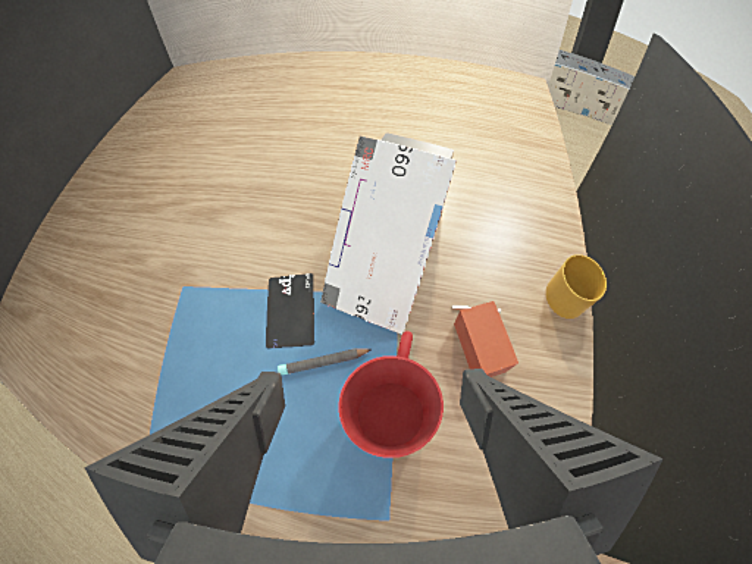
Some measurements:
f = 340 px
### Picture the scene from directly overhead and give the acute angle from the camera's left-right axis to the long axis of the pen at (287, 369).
14 deg

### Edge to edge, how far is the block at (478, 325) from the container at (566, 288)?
8.0 cm

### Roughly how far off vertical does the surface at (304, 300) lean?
90 deg

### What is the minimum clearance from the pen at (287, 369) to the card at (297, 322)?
1.6 cm

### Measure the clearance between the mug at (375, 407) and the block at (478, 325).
5.2 cm

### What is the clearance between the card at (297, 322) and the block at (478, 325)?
14.7 cm

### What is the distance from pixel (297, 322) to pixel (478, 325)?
18.7 cm

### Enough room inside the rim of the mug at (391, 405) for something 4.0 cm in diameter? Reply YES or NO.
YES

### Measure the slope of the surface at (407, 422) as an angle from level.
0 deg

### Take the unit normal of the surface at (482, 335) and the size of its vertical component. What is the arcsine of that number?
90 deg

